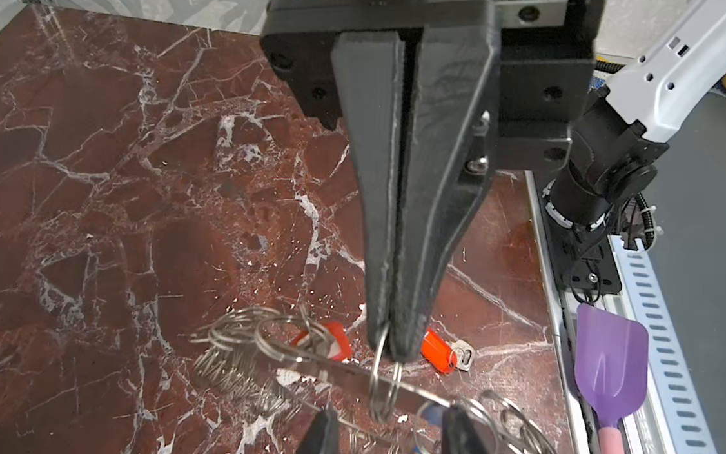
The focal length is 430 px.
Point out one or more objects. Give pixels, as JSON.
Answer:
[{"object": "keyring", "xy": [245, 369]}]

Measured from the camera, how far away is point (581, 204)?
446 mm

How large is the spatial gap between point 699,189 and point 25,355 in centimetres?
74.8

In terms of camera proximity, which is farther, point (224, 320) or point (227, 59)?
point (227, 59)

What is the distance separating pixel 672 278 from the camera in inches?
18.41

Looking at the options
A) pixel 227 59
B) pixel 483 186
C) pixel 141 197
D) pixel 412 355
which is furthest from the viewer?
pixel 227 59

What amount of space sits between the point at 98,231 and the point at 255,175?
16.0cm

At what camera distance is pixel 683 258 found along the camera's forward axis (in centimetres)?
48.2

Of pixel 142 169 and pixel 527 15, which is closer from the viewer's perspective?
pixel 527 15

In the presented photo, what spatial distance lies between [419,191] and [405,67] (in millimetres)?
35

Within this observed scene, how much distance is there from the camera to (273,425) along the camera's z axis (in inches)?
14.74

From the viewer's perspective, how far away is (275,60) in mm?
139

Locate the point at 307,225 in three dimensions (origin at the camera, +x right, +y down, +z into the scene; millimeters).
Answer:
(-58, -4, 475)

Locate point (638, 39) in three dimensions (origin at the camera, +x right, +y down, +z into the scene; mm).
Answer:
(450, -287, 655)

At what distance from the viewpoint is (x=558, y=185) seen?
1.534 ft

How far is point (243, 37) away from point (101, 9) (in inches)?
10.34

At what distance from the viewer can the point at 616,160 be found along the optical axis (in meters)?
0.375

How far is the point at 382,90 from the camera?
4.48 inches
